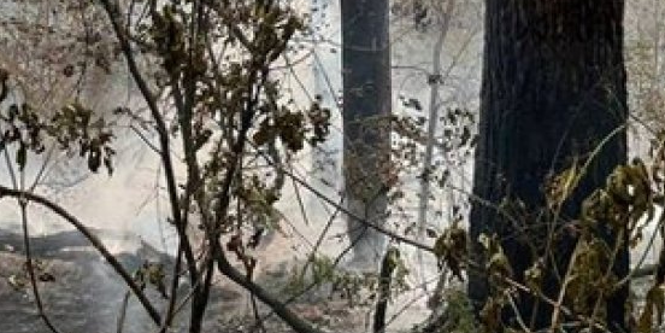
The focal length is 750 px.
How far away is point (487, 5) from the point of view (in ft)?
14.2

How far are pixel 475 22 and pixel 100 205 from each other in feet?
30.7

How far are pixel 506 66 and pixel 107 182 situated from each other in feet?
46.5

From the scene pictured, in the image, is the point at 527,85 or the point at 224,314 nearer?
the point at 527,85

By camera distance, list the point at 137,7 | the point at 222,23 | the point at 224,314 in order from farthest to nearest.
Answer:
the point at 137,7 → the point at 224,314 → the point at 222,23

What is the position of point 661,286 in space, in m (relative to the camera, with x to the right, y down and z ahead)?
(0.67, 0.25, 1.58)

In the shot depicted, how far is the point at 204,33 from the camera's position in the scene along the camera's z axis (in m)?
1.83

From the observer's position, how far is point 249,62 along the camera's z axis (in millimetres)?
1888

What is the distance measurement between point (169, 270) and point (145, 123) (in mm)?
3966

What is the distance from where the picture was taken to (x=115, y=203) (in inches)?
681

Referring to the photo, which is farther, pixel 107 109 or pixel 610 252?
pixel 107 109

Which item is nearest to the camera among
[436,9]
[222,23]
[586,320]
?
[586,320]

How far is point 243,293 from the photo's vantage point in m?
6.89

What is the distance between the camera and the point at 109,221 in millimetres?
16178

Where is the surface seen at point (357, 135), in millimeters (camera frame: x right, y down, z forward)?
(194, -259, 6642)

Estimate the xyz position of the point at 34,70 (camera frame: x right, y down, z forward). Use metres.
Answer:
(-3.08, -0.98, 7.54)

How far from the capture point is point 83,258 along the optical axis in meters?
8.41

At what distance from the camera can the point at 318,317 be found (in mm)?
6248

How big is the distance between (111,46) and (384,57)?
3383 millimetres

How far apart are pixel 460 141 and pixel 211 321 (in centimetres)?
274

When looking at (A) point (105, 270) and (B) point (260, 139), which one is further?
(A) point (105, 270)

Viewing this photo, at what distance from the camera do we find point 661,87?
12.3 m

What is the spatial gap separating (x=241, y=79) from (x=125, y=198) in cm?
1547
